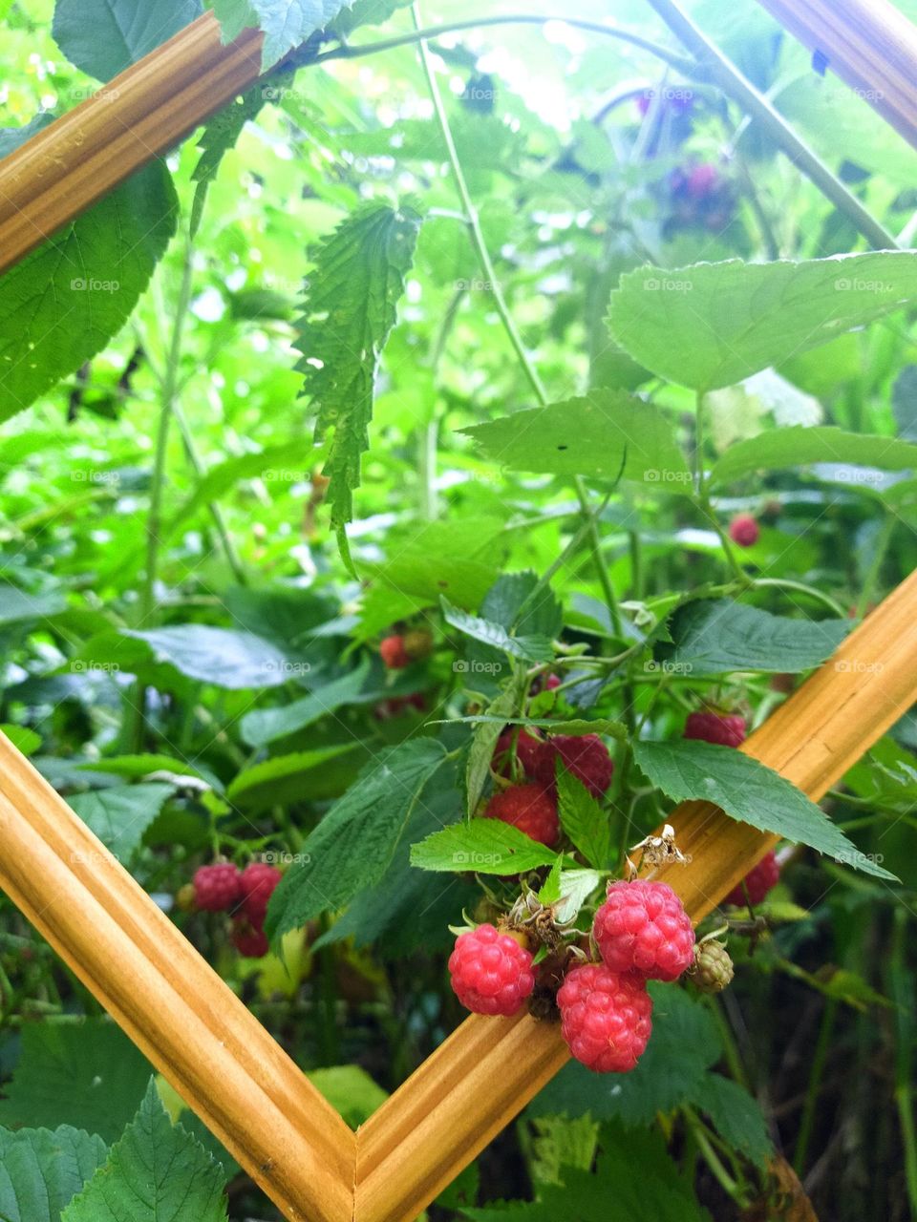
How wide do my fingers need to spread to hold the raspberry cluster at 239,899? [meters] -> Roughly 0.028 meters.
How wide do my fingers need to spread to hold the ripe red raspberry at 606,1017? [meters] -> Roughly 0.018 meters.
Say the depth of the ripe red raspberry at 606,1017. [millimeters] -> 246 millimeters or so.
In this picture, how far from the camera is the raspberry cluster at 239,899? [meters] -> That's 0.364 meters.
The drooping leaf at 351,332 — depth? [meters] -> The camera is 0.300 meters from the drooping leaf at 351,332.
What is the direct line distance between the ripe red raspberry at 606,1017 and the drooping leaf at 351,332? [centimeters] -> Close to 15.7 centimeters.
